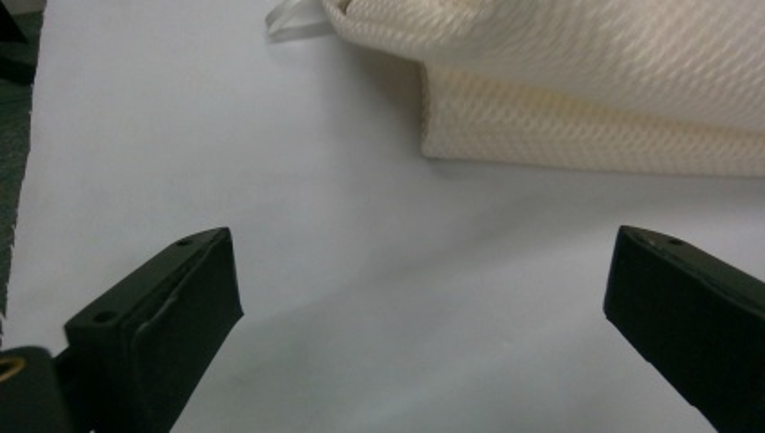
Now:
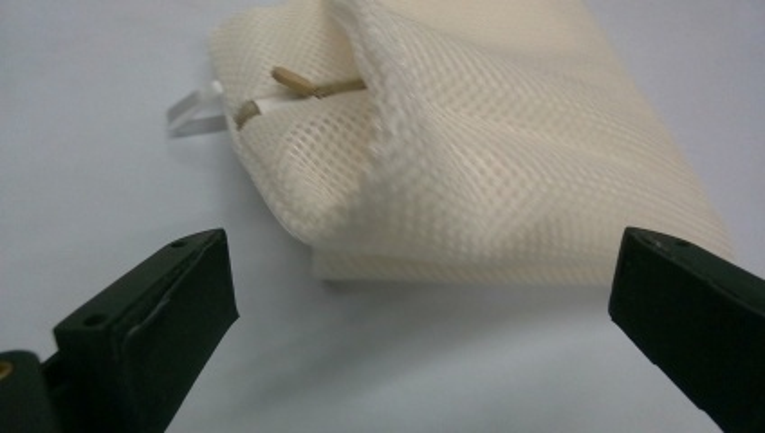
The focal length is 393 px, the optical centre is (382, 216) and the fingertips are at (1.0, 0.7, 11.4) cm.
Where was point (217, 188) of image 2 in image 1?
[319, 87]
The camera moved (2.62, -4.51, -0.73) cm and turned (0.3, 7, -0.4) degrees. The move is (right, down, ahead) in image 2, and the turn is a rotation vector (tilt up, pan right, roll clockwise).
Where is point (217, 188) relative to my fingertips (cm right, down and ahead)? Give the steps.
In image 1: (319, 87)
Lens distortion: small
Without the rotation = (319, 87) rotated by (-0.3, -7, 0.4) degrees = (270, 85)
Shift in y = 85 - 188 = -103 px
Pixels from centre = 85 - 216 = -131 px
Depth = (focal length · move down - pixels from centre · move ahead) / shift = (393 · (-4.51) - (-131) · (-0.73)) / (-103) = (-1772.43 - 95.63) / (-103) = -1868.06 / (-103) = 18.1 cm
Right of the camera = (x - centre x) · depth / focal length = (217 - 382) · 18.1 / 393 = -7.6 cm
Down from the camera = (y - centre y) · depth / focal length = (188 - 216) · 18.1 / 393 = -1.3 cm
Offset = (right, down, depth) - fingertips = (-7.6, -1.3, 18.1) - (1.0, 0.7, 11.4) = (-8.6, -2.0, 6.7) cm
Would the fingertips close on that exact spot? no
